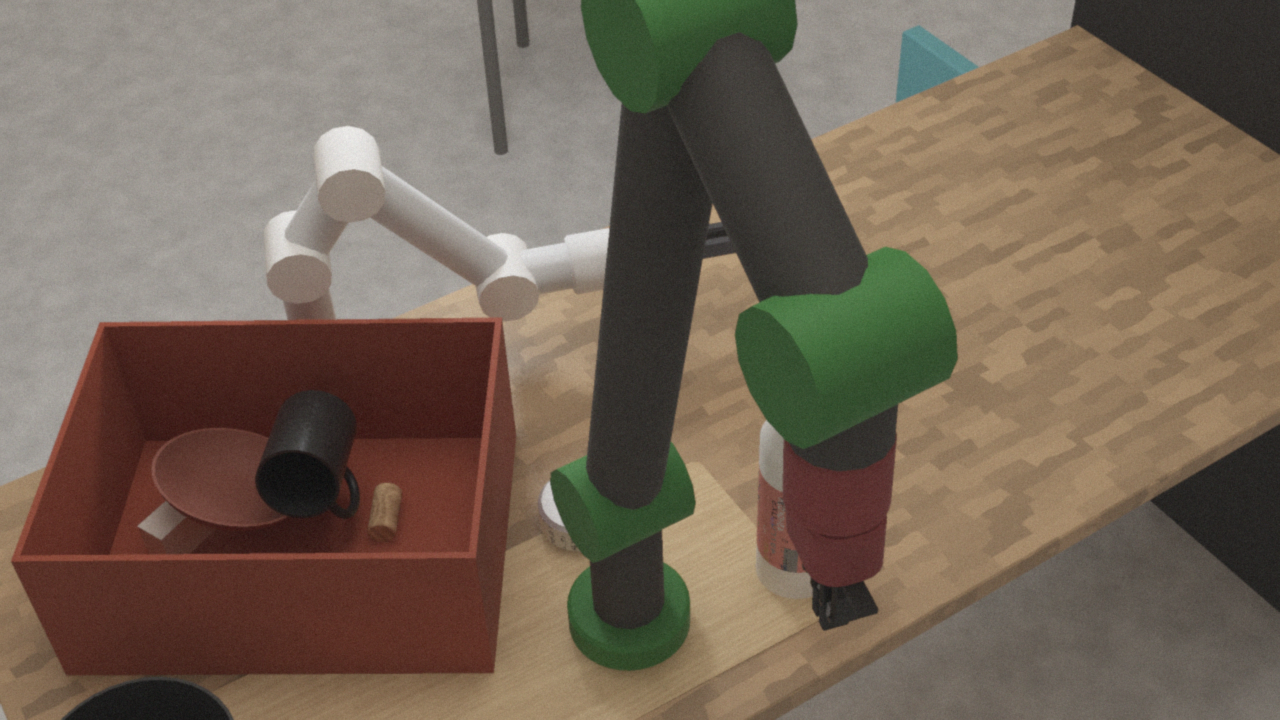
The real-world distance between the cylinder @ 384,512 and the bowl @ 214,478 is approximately 0.6 ft.
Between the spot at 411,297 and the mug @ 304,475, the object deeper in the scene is the spot at 411,297.
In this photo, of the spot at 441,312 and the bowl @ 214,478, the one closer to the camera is the bowl @ 214,478.
